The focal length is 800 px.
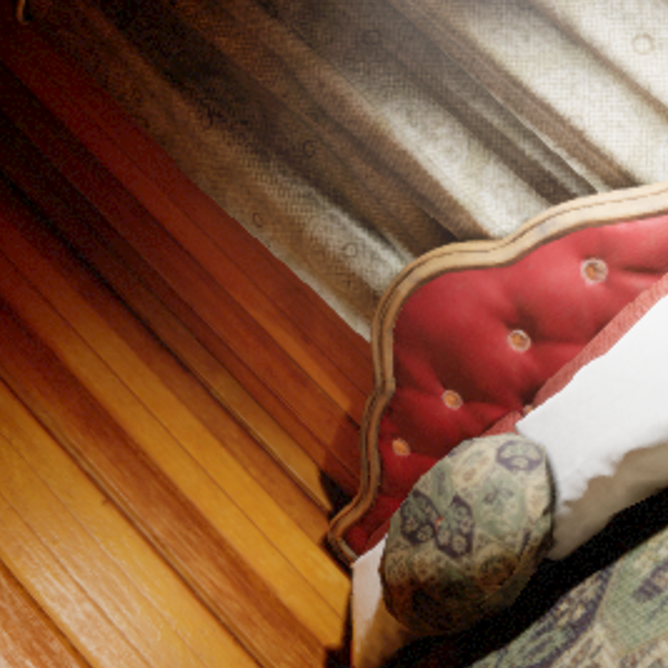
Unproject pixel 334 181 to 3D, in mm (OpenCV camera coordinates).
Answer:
(-4, -342, 1809)

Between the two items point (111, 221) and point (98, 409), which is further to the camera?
point (111, 221)

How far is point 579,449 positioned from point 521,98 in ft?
2.13

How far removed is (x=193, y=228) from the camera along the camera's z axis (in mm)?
2235

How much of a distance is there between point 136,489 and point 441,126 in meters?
1.18

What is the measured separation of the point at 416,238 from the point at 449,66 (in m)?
0.36

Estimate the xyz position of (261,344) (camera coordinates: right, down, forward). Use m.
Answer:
(-0.21, 0.03, 2.27)

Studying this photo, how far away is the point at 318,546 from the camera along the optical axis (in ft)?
7.17

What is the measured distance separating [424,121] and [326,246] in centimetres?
41

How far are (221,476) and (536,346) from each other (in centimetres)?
100

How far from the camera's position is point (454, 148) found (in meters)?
1.54

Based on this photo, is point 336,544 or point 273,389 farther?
point 273,389

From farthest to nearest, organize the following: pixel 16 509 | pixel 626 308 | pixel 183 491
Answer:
pixel 183 491
pixel 16 509
pixel 626 308

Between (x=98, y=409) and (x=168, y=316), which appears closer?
(x=98, y=409)

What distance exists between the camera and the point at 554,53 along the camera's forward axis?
55.7 inches

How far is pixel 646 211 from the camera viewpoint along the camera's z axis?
1.33m

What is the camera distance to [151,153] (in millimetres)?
2210

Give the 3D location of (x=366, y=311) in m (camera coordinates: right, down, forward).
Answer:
(0.07, -0.05, 1.85)

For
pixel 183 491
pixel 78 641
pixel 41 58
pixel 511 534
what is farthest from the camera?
pixel 41 58

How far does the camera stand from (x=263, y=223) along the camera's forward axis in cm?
192

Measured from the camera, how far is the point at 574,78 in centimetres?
141

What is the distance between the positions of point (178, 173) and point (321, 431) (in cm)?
82

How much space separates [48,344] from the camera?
2.18 metres
